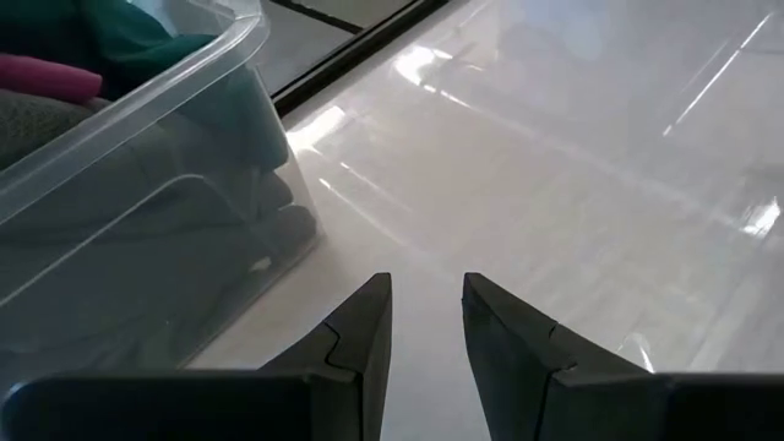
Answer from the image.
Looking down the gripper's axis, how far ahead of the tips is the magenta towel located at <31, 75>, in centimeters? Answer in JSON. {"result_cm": 6.9}
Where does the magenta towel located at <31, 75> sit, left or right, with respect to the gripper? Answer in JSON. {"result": "left"}
